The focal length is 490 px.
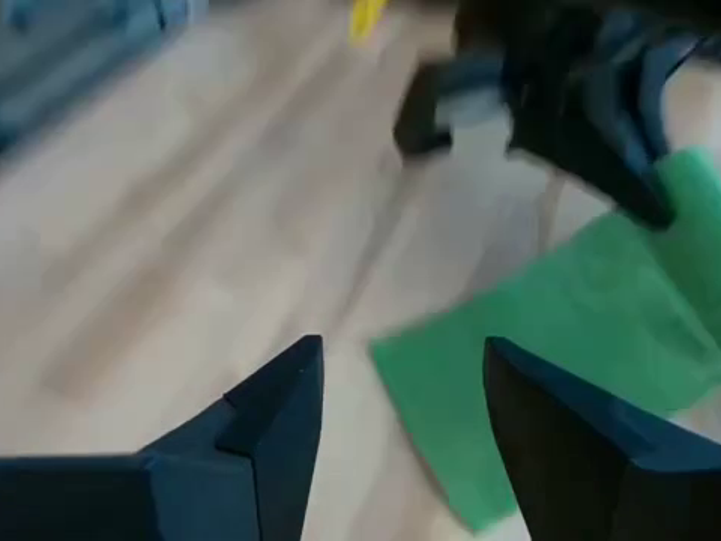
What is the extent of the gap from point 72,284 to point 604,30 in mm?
304

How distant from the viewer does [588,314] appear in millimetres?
262

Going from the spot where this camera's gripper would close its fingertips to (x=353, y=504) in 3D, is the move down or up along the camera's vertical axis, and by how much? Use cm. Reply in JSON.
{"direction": "down", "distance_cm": 8.2}

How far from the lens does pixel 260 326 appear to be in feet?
0.858

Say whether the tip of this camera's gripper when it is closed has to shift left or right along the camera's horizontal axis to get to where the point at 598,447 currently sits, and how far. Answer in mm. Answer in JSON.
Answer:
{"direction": "right", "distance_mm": 20}

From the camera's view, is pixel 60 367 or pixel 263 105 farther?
pixel 263 105

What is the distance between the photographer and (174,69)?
0.411m

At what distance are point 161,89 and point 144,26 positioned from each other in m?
0.108

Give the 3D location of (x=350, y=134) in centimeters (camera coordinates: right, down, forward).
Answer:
(-0.7, -9.9, 35.6)

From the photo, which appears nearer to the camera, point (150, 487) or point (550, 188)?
point (150, 487)

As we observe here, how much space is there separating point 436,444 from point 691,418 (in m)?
0.123

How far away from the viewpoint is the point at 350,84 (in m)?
0.393

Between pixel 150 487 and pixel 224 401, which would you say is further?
pixel 224 401

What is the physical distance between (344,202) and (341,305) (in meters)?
0.079

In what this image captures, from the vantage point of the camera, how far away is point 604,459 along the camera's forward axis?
0.062 metres

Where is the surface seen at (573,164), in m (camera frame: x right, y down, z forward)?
(0.101, -0.050, 0.230)

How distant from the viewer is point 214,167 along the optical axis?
0.337 metres

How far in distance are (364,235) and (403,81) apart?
0.167 m

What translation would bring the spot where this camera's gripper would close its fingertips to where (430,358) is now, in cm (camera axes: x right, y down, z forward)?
(2.5, 2.6, 14.0)

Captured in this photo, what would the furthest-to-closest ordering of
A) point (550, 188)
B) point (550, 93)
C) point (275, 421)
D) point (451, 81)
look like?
point (550, 188) → point (550, 93) → point (451, 81) → point (275, 421)

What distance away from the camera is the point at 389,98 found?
1.252ft

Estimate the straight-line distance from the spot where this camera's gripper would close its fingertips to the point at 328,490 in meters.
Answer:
0.132

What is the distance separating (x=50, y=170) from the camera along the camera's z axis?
33.8 centimetres

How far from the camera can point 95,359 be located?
9.90 inches

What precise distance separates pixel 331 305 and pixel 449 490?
0.111 m

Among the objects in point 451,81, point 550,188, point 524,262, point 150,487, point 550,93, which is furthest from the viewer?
point 550,188

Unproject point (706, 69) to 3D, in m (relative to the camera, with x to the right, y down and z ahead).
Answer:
(0.288, -0.167, 0.400)
